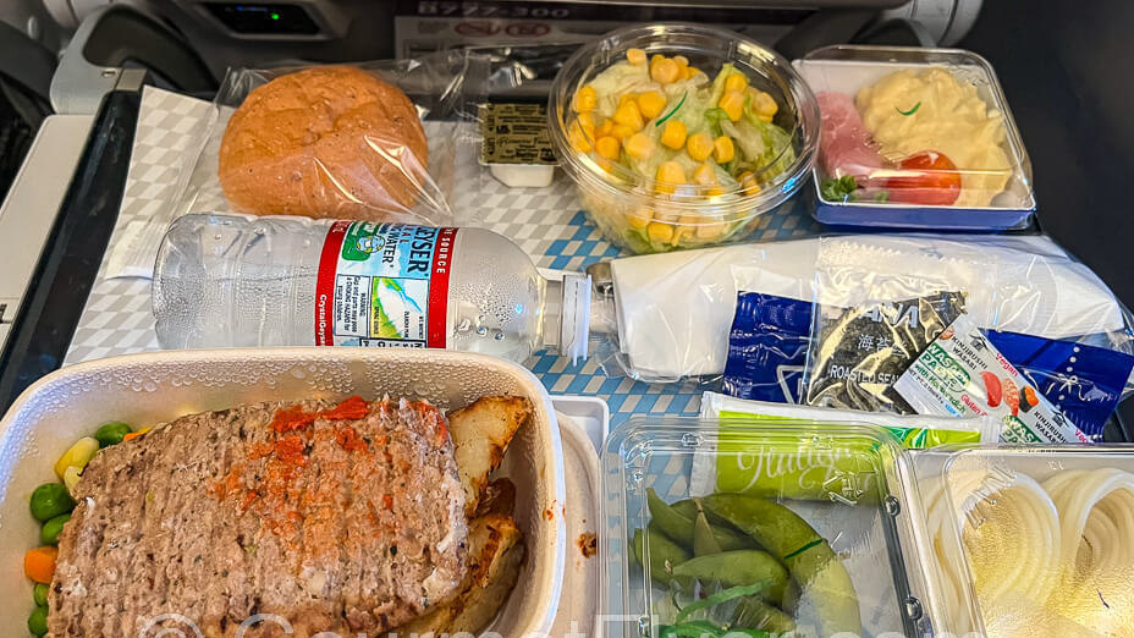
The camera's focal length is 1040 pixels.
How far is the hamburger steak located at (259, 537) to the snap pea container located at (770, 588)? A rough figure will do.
0.15m.

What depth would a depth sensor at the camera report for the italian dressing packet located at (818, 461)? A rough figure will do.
0.33m.

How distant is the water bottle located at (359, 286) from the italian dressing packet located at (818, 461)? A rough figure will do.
0.16m.

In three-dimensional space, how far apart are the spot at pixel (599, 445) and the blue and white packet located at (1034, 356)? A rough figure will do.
0.16m.

